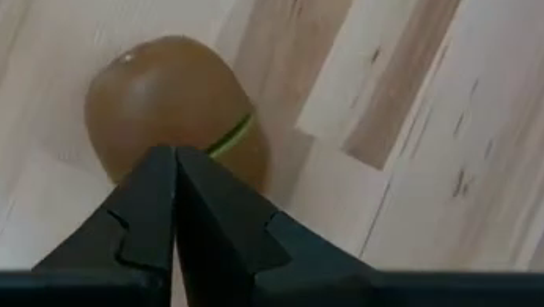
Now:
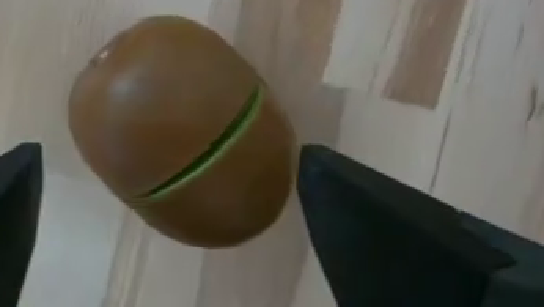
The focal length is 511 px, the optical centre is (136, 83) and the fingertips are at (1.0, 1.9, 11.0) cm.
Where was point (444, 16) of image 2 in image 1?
[402, 93]
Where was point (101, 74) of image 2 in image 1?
[123, 73]
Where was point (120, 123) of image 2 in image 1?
[131, 118]
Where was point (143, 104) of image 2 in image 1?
[154, 106]
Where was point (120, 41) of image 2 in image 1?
[142, 49]
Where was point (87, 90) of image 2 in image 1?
[109, 83]
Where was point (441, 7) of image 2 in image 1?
[401, 84]
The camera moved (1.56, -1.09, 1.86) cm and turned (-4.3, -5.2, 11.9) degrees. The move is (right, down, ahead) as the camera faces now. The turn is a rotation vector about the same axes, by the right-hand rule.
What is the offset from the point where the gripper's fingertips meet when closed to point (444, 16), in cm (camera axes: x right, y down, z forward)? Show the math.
Match in image 1: (402, 93)
Lens distortion: small
With the camera's turn undone = (402, 93) rotated by (4.3, 5.2, -11.9) degrees = (457, -9)
Shift in y = -9 - 16 = -25 px
Pixels from centre = -9 - 83 = -92 px
Depth = (focal length * move down - pixels from centre * move ahead) / shift = (511 * (-1.09) - (-92) * 1.86) / (-25) = (-556.99 - (-171.12)) / (-25) = -385.87 / (-25) = 15.4 cm
Right of the camera = (x - centre x) * depth / focal length = (444 - 136) * 15.4 / 511 = 9.3 cm
Down from the camera = (y - centre y) * depth / focal length = (16 - 83) * 15.4 / 511 = -2.0 cm
Offset = (right, down, depth) - fingertips = (9.3, -2.0, 15.4) - (1.0, 1.9, 11.0) = (8.3, -3.9, 4.4) cm
Is that point where the fingertips would close? no
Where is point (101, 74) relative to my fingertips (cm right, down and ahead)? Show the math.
Match in image 1: (123, 73)
Lens distortion: small
With the camera's turn undone = (123, 73) rotated by (4.3, 5.2, -11.9) degrees = (163, 33)
Shift in x = 163 - 101 = 62 px
Pixels from centre = 163 - 136 = 27 px
Depth = (focal length * move right - pixels from centre * move ahead) / shift = (511 * 1.56 - 27 * 1.86) / 62 = (797.16 - 50.22) / 62 = 746.94 / 62 = 12.0 cm
Right of the camera = (x - centre x) * depth / focal length = (101 - 136) * 12.0 / 511 = -0.8 cm
Down from the camera = (y - centre y) * depth / focal length = (74 - 83) * 12.0 / 511 = -0.2 cm
Offset = (right, down, depth) - fingertips = (-0.8, -0.2, 12.0) - (1.0, 1.9, 11.0) = (-1.8, -2.1, 1.0) cm
Is that point where the fingertips would close? no
